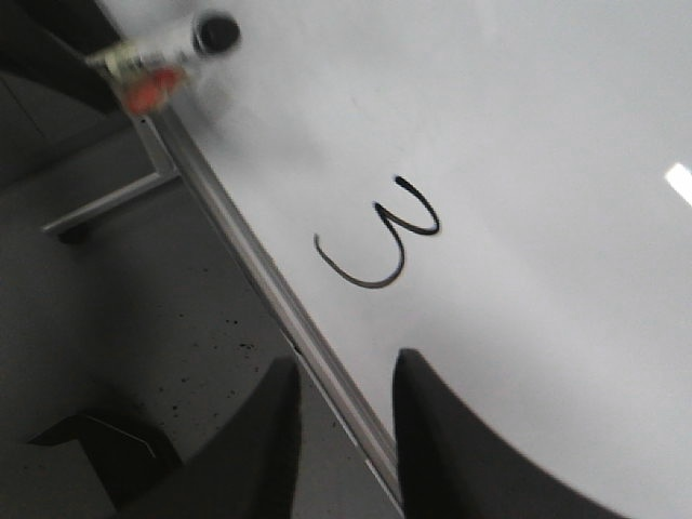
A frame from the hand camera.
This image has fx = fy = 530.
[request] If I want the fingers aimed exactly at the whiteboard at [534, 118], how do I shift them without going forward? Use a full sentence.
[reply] The move is 8.0 cm to the right and 4.3 cm up.
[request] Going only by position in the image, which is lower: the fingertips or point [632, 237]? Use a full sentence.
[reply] The fingertips are lower in the image.
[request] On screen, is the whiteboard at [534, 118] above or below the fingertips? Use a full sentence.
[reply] The whiteboard at [534, 118] appears above the fingertips in the photo.
